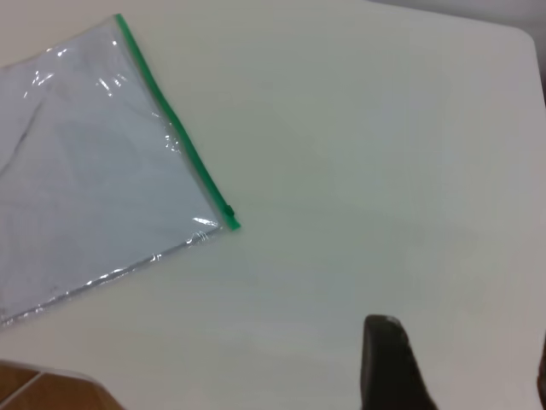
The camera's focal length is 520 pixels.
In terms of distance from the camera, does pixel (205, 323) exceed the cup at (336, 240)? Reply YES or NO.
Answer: I can't find the cup in this picture.
What's the distance from my viewpoint to pixel (487, 337)? Give it in millimetres.
Answer: 490 millimetres
Pixel (45, 360) or pixel (153, 100): which one is farther away from the camera?
Answer: pixel (153, 100)
Can you tell me which is farther away, the zipper at (171, 120) or pixel (479, 367)?
Answer: the zipper at (171, 120)
